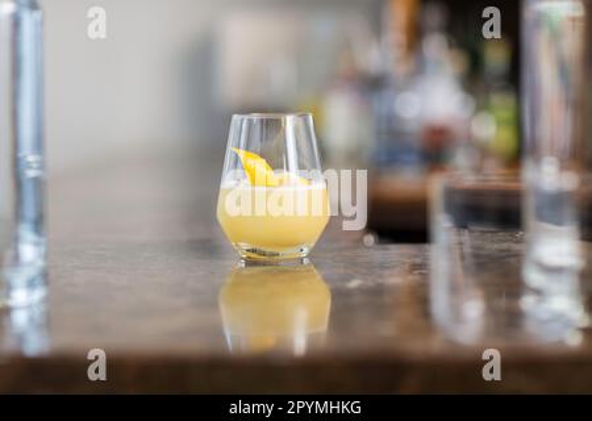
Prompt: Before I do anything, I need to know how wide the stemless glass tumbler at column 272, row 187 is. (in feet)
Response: 0.3

